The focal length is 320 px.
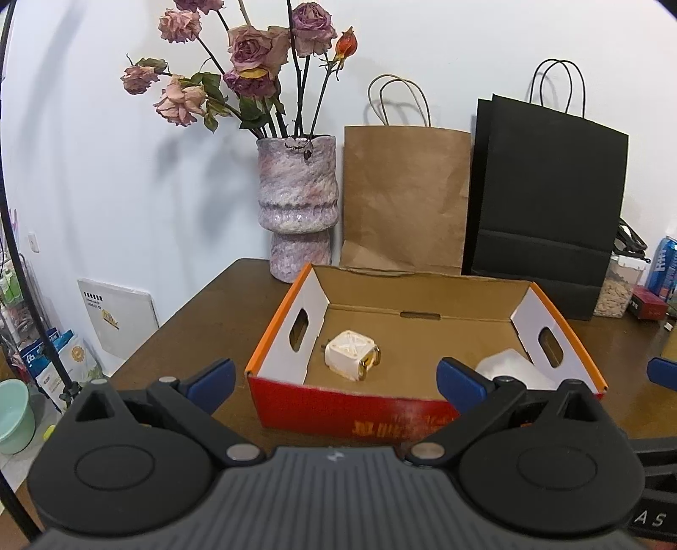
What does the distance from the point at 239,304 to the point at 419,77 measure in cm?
47.3

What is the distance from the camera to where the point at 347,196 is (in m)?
0.514

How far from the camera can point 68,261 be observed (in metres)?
0.844

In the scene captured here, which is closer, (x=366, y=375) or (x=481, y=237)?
(x=366, y=375)

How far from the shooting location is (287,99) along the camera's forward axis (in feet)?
1.618

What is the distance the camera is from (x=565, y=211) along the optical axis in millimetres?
371

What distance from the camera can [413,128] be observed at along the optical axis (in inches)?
16.94

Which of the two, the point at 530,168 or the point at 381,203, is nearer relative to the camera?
the point at 530,168

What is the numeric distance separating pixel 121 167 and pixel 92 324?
0.680 meters

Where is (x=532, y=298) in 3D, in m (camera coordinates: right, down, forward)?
(0.272, 0.022, 0.380)

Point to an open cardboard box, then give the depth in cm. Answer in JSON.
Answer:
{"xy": [423, 339], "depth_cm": 39.6}

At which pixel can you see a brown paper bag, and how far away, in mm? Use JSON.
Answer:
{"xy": [406, 199], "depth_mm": 468}

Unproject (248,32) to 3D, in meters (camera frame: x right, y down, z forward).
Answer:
(-0.103, -0.290, 0.271)

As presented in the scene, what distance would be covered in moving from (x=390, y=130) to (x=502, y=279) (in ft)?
0.908

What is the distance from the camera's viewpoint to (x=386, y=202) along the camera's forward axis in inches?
19.00

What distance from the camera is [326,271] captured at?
1.419ft

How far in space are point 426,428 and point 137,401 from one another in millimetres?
224

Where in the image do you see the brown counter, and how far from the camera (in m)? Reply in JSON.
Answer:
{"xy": [203, 322], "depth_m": 0.421}

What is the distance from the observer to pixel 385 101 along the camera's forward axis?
0.466 metres

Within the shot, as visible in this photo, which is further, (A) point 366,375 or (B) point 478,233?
(B) point 478,233

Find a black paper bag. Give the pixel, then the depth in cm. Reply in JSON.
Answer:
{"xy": [546, 199], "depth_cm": 37.5}
